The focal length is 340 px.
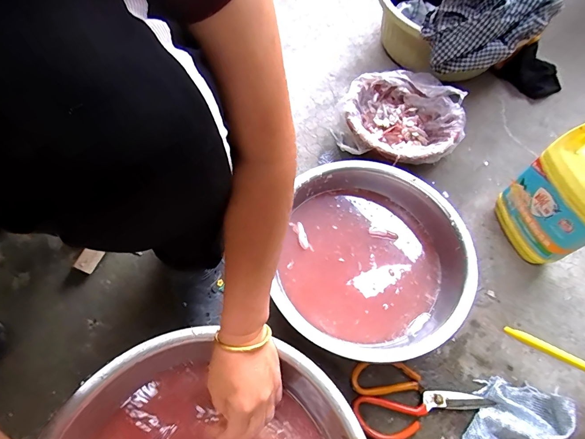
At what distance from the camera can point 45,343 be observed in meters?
0.515

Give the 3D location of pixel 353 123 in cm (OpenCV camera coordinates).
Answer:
(11.8, -18.3, 65.5)

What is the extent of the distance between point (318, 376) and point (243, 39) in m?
0.375

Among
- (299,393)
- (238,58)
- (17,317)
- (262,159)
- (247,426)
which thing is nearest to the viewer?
(238,58)

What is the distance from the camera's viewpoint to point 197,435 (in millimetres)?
443

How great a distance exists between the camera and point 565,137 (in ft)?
1.696

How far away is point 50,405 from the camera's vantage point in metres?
0.479

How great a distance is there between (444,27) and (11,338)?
35.97 inches

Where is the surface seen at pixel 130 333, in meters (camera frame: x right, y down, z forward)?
(-0.248, 0.175, 0.520)

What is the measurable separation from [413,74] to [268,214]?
56.3cm

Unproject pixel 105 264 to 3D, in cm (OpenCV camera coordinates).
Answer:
(-32.0, 7.7, 57.8)

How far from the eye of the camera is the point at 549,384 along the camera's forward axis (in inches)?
20.65

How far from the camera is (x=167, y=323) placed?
524mm

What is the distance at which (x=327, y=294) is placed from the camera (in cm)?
53.5

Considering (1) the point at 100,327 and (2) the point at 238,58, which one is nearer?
(2) the point at 238,58

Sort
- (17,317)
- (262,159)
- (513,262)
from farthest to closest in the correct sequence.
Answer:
(513,262) → (17,317) → (262,159)

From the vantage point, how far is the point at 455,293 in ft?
1.711

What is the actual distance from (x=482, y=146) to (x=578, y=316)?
371 millimetres

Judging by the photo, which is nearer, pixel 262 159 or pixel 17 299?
pixel 262 159

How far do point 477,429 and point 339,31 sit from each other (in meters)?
0.915

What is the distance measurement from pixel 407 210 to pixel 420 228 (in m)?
0.038

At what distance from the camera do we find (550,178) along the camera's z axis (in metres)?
0.528
